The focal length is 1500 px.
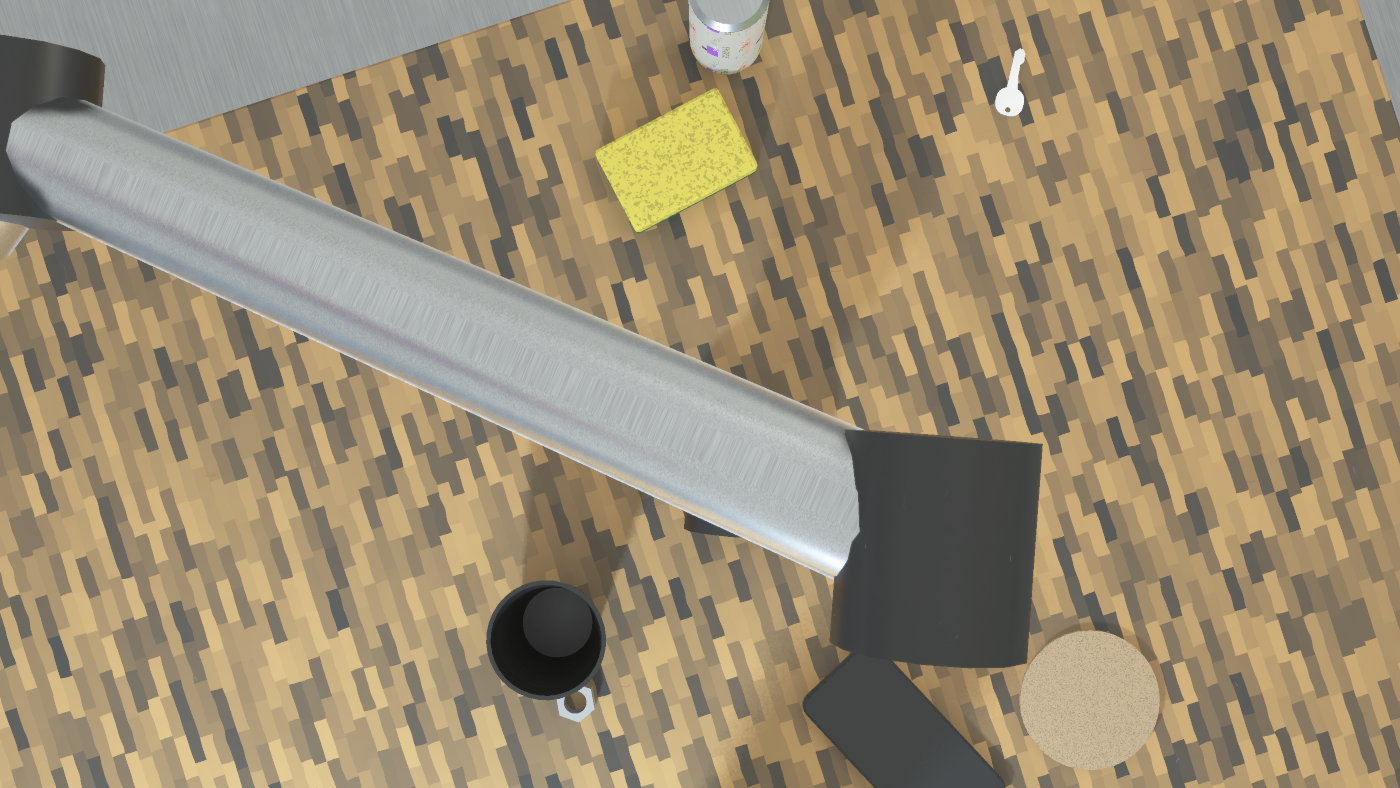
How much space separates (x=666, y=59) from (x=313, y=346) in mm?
333

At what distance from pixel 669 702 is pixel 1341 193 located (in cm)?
61.7

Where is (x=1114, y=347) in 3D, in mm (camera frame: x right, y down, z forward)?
(304, -34, 1101)

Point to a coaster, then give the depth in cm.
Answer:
[1089,699], 109.5 cm

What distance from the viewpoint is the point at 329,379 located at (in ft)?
3.61

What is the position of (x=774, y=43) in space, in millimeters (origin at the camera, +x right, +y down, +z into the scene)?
(55, -257, 1102)

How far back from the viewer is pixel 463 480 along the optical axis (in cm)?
110.0

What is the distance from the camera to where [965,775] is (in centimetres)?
109.1

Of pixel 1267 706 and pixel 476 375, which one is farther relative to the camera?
pixel 1267 706

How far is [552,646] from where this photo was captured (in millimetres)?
1095

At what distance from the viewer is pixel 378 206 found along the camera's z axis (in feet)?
3.61

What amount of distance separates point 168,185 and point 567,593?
527mm

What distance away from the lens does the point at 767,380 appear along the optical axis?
1.10m

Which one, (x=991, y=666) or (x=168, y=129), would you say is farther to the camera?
(x=168, y=129)

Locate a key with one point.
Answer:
[1011, 91]

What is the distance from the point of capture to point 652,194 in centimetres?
107.5

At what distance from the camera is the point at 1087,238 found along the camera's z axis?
3.612 ft

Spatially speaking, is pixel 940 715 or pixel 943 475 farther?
pixel 940 715

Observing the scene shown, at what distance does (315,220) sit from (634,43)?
522 mm
